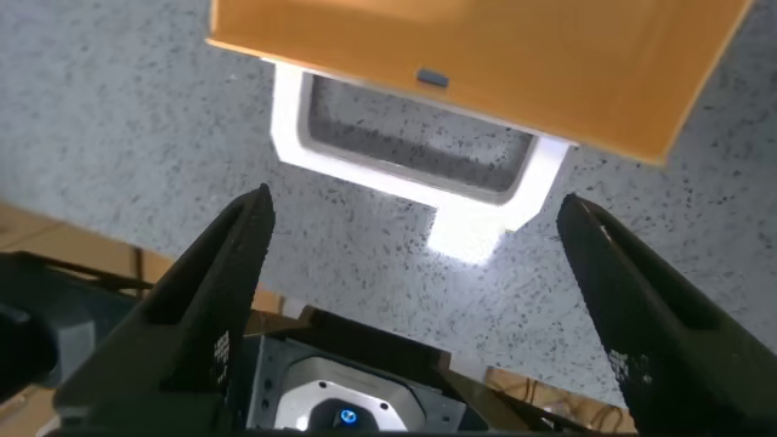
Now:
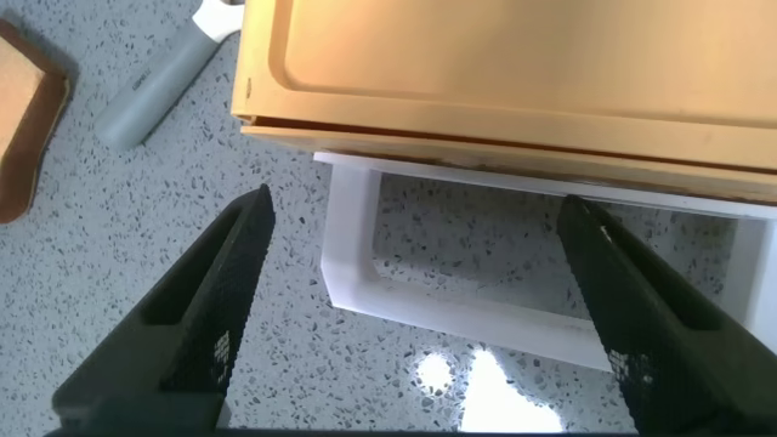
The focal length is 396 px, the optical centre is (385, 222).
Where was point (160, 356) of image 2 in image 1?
on the gripper
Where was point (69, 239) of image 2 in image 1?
out of view
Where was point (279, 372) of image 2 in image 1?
out of view
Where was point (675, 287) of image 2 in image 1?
on the gripper
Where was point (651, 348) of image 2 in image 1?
on the gripper
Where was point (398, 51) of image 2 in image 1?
out of view
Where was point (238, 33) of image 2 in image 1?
out of view
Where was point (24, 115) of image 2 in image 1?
out of view
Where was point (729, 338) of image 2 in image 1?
on the gripper
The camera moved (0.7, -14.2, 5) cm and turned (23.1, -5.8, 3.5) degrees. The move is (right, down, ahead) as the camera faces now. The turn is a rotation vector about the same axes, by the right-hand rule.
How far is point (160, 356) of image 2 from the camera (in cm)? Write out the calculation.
In image 1: it moves with the camera, so can't triangulate
Depth by eye ≈ 6.5 cm
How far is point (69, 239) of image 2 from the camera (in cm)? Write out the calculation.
In image 1: out of view, so can't triangulate
Depth by eye ≈ 24.2 cm
